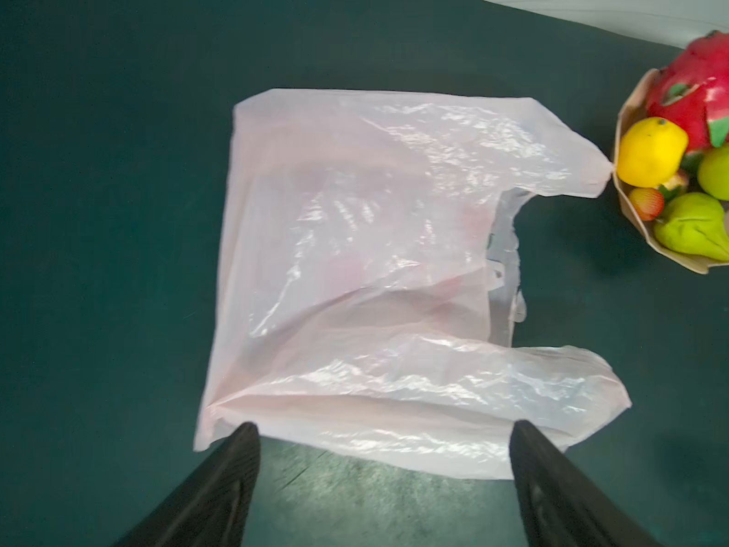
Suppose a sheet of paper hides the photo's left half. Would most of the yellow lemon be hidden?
no
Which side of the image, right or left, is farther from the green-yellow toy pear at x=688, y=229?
left
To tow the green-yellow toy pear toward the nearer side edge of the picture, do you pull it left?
no
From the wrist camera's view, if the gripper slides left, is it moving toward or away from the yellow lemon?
away from
